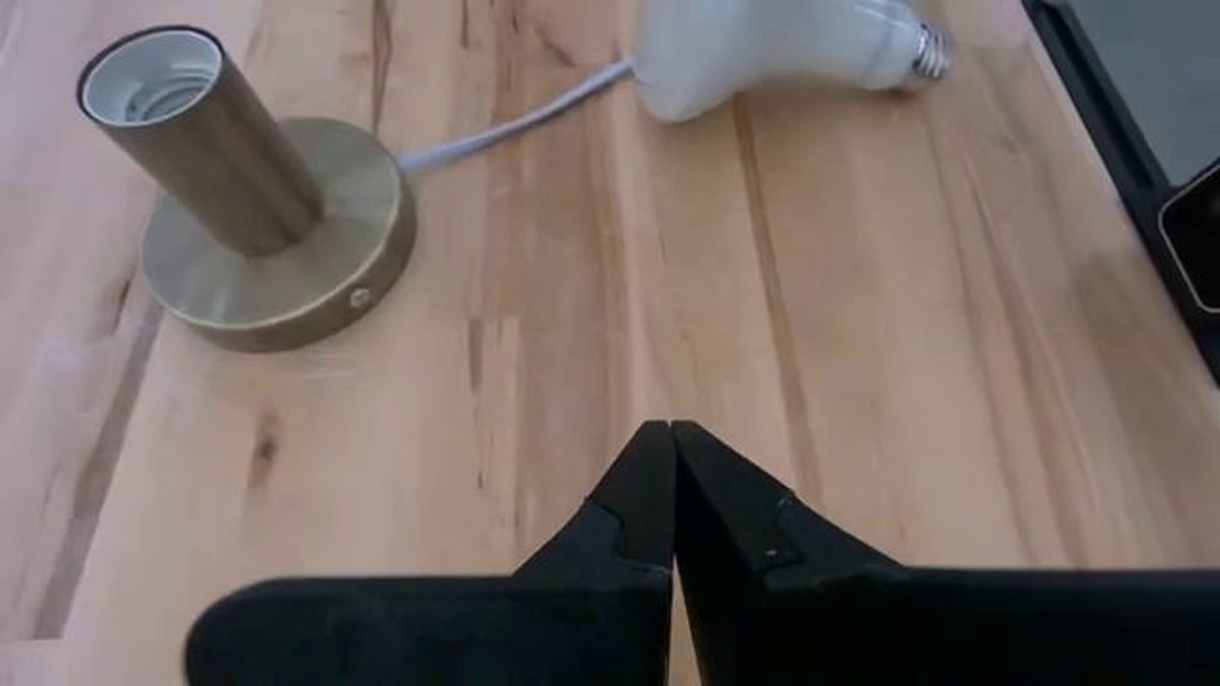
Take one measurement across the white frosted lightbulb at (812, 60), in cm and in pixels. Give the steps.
Real size ≈ 13.1 cm
Endpoints: (635, 60), (948, 60)
Size in pixels = 948 - 635 = 313 px
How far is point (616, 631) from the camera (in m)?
0.035
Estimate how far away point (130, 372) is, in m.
0.218
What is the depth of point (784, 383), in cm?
20.7
